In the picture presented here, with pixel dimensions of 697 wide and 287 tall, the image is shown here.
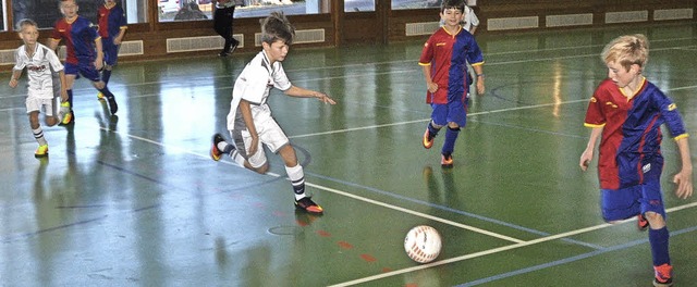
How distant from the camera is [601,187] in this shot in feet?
22.5

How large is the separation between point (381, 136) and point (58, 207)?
4.78m

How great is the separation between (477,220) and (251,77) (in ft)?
7.40

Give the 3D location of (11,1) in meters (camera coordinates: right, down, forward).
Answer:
(-7.01, -2.96, 21.33)

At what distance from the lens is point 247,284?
696 cm

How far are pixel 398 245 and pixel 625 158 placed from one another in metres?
1.99

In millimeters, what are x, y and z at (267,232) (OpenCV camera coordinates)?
(-660, 723, 8344)

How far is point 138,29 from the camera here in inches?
918

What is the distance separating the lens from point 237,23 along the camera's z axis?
24797 millimetres

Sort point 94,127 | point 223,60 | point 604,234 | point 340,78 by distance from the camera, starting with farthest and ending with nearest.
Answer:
point 223,60, point 340,78, point 94,127, point 604,234

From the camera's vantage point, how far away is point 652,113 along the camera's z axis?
663 cm

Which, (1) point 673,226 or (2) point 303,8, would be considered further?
(2) point 303,8

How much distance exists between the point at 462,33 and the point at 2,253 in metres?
5.30

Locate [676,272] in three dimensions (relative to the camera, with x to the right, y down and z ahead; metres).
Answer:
(2.28, 0.90, 7.12)

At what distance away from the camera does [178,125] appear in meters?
13.9

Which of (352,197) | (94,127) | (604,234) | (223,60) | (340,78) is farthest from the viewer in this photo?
(223,60)

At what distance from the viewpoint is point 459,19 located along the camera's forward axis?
1062 centimetres

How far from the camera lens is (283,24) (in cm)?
838

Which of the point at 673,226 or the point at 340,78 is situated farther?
the point at 340,78

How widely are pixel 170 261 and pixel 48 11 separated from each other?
1565 centimetres

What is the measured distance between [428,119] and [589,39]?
49.8 feet

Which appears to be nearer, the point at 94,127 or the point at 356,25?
the point at 94,127

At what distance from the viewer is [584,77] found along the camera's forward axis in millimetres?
19078
